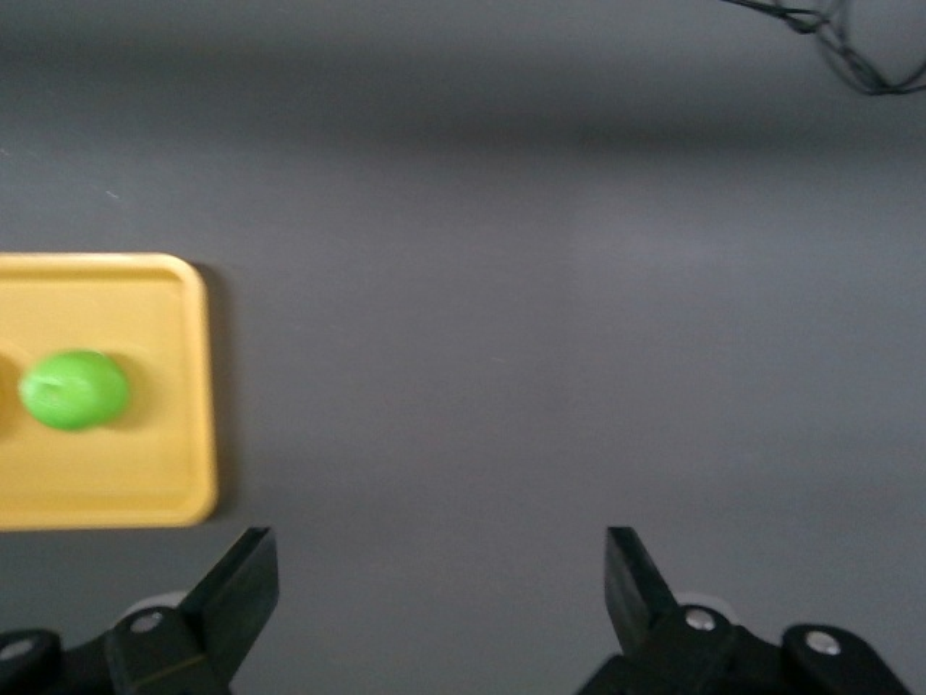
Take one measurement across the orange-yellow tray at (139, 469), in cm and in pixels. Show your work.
Real size ≈ 27.0 cm
Edges: (107, 254), (107, 526)
Size in pixels = 526 − 254 = 272 px
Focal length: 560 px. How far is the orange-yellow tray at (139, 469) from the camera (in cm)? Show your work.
Depth = focal length × real size ÷ size in pixels = 560 × 27.0 ÷ 272 = 55.6 cm
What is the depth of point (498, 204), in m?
0.562
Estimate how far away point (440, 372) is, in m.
0.577
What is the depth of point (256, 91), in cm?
54.0
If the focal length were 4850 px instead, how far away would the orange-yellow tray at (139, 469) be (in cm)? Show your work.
Depth = focal length × real size ÷ size in pixels = 4850 × 27.0 ÷ 272 = 481.4 cm
